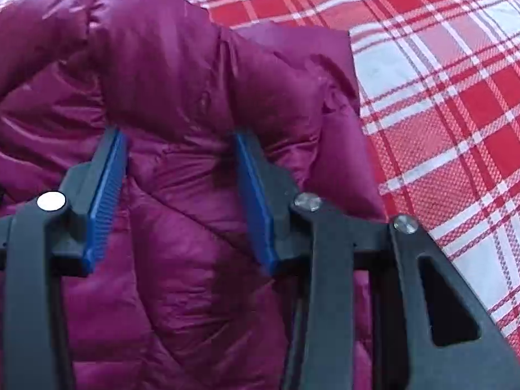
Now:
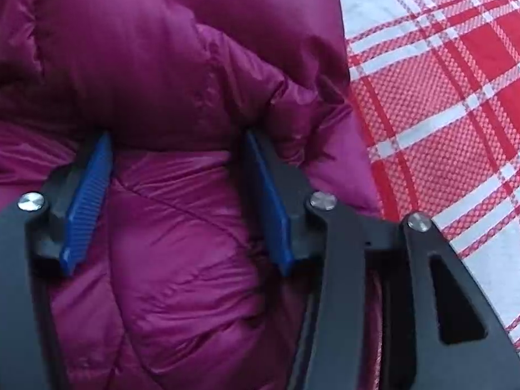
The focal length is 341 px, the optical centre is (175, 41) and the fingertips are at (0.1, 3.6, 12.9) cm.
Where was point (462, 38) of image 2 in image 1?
[461, 95]
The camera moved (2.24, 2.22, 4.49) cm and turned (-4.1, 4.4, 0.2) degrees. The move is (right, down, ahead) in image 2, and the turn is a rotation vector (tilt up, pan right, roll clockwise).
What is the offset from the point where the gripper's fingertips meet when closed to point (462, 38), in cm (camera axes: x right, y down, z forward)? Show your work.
Match in image 1: (461, 95)
Lens distortion: too large to triangulate
Estimated depth ≈ 12.4 cm
Right of the camera ≈ 14.4 cm
Down from the camera ≈ -0.2 cm
Offset = (right, down, depth) - fingertips = (14.4, -0.2, 12.4) - (0.1, 3.6, 12.9) = (14.3, -3.8, -0.5) cm
Between the fingers? no
